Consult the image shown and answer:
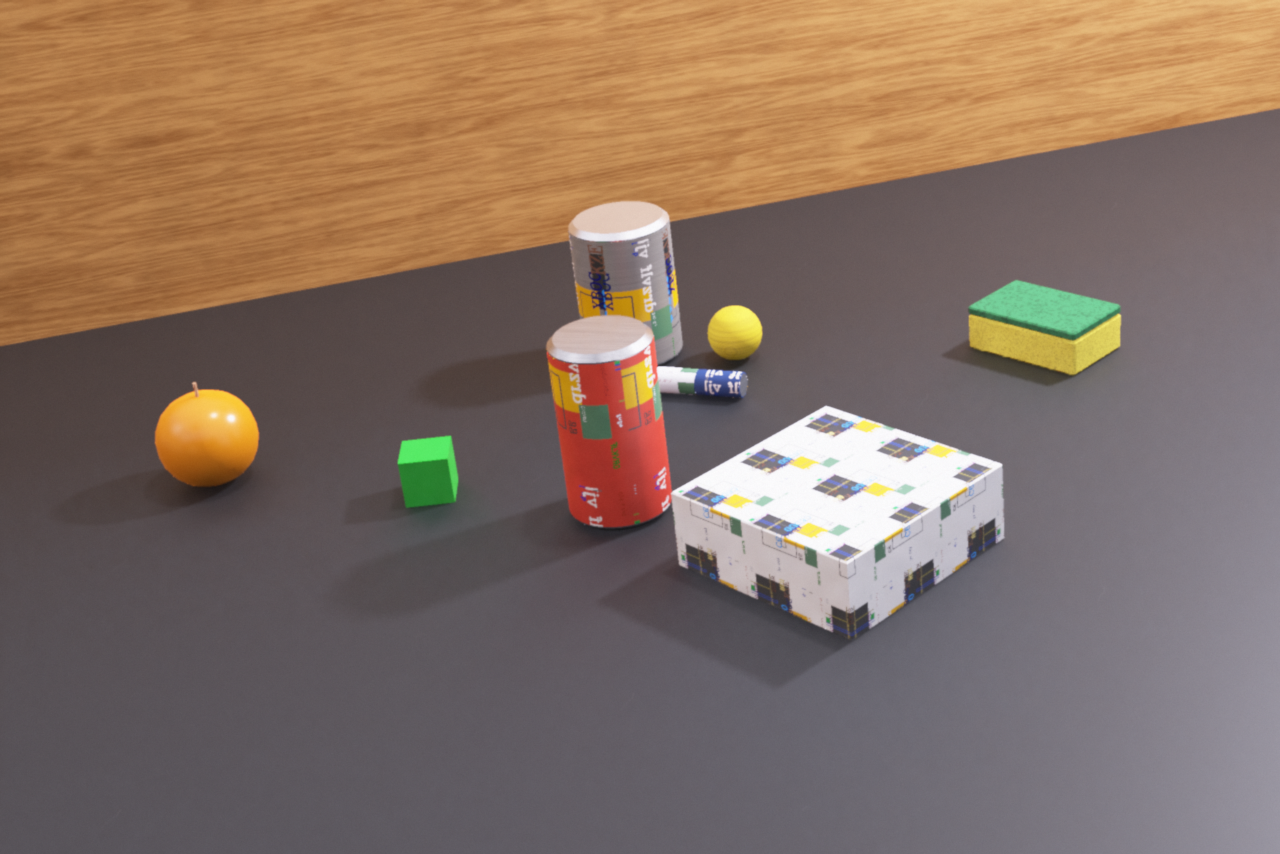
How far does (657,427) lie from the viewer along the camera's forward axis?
1165 mm

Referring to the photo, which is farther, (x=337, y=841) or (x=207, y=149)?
(x=207, y=149)

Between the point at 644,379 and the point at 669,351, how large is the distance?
0.822 ft

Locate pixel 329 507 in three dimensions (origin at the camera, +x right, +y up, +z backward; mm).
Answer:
(-206, -54, -1251)

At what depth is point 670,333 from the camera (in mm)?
1388

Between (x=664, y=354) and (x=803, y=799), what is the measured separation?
0.527 m

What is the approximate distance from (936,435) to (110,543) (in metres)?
0.550

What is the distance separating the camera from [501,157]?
1636 mm

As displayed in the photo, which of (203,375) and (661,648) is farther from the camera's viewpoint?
(203,375)

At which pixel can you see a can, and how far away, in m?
[610,421], 1.143 m

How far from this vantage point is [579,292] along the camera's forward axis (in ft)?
4.532

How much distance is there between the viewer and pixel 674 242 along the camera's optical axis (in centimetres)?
162.1

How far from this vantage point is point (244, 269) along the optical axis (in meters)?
1.624

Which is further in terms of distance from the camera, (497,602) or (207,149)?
(207,149)

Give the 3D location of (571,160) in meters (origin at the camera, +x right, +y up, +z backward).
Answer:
(-0.060, 0.234, -1.652)

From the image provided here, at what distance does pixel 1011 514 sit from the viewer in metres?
1.146

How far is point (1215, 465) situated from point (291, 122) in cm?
81.8

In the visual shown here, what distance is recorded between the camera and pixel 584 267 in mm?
1362
